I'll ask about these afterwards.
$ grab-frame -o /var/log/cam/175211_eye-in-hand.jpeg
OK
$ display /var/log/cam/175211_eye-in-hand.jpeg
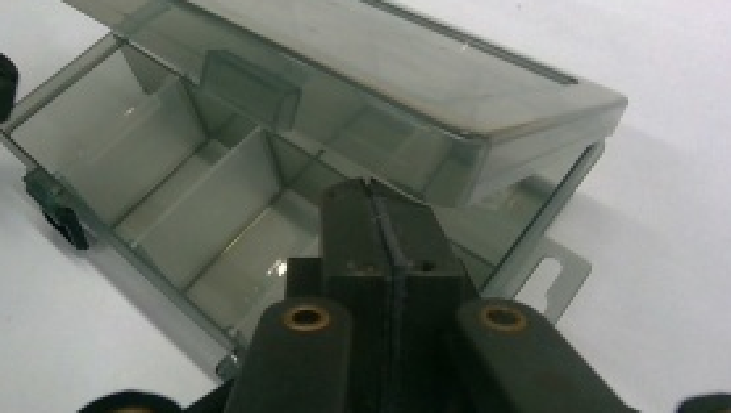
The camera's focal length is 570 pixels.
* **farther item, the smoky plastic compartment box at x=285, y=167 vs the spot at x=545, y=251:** The smoky plastic compartment box at x=285, y=167
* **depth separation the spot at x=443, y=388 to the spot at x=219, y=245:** 5.4 inches
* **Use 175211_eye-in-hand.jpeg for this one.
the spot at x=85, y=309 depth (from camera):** 8.5 inches
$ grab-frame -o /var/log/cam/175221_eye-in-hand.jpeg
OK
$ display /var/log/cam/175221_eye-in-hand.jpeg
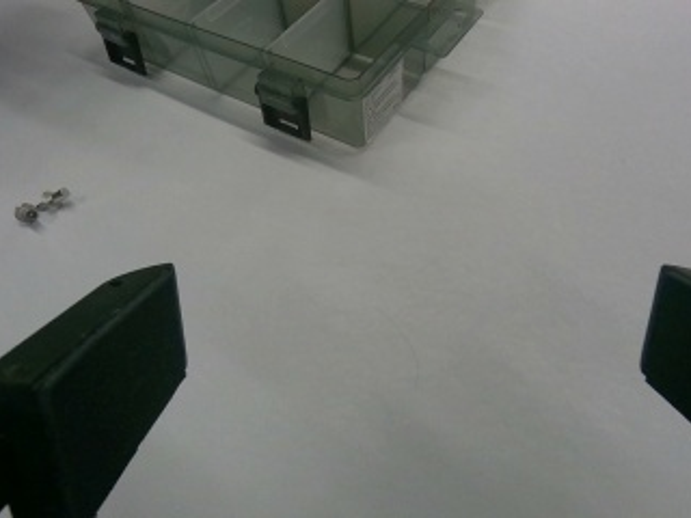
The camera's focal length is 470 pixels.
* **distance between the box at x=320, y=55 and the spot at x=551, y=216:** 5.5 inches
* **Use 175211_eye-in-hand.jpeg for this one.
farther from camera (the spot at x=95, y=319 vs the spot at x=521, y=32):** The spot at x=521, y=32
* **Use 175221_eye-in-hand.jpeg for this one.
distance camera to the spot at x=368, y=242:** 8.1 inches
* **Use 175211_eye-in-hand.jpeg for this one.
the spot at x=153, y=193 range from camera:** 9.6 inches
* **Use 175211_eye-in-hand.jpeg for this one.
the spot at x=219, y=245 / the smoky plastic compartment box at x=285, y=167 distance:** 1.6 inches
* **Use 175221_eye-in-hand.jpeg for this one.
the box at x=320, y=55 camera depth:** 9.5 inches
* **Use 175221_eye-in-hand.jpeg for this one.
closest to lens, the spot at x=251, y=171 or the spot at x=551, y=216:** The spot at x=551, y=216
